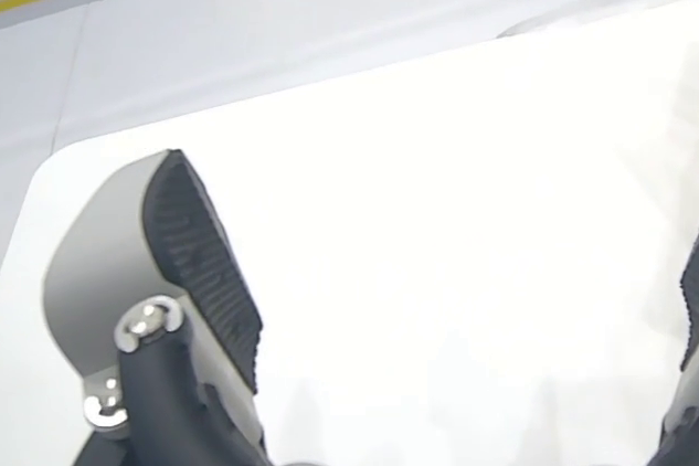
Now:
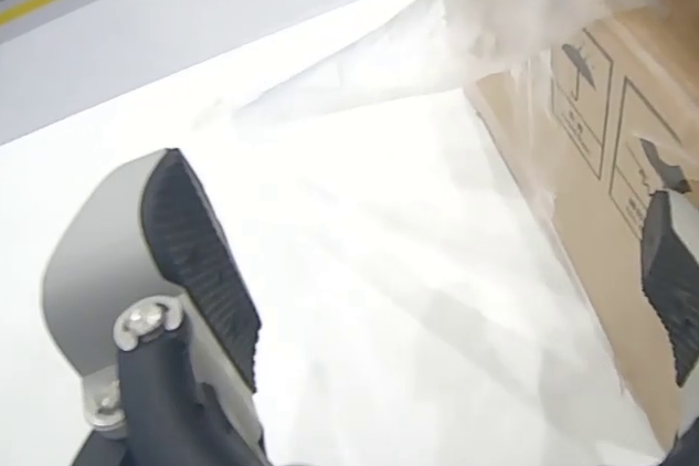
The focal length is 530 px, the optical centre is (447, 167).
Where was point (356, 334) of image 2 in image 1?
[497, 392]
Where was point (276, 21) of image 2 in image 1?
[355, 23]
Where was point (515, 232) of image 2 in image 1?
[664, 314]
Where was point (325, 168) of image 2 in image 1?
[465, 211]
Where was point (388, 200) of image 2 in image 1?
[531, 257]
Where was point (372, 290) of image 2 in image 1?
[515, 350]
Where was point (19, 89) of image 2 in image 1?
[100, 50]
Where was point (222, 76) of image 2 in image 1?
[359, 96]
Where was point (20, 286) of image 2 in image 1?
hidden
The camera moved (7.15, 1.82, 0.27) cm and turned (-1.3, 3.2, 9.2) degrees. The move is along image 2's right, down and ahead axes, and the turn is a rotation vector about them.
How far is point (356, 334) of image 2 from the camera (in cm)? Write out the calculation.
Match in image 1: (497, 392)
Lens distortion: small
Without the rotation = (497, 392) rotated by (1.3, -3.2, -9.2) degrees = (501, 368)
Shift in x = 501 − 356 = 145 px
Pixels from centre = 501 − 447 = 54 px
Depth = (focal length × move right − pixels from centre × move ahead) ÷ shift = (530 × 7.15 − 54 × 0.27) ÷ 145 = (3789.5 − 14.58) ÷ 145 = 3774.92 ÷ 145 = 26.0 cm
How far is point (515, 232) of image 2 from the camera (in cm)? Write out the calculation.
Match in image 1: (664, 314)
Lens distortion: small
Without the rotation = (664, 314) rotated by (1.3, -3.2, -9.2) degrees = (648, 265)
Shift in x = 648 − 515 = 133 px
Pixels from centre = 648 − 447 = 201 px
Depth = (focal length × move right − pixels from centre × move ahead) ÷ shift = (530 × 7.15 − 201 × 0.27) ÷ 133 = (3789.5 − 54.27) ÷ 133 = 3735.23 ÷ 133 = 28.1 cm
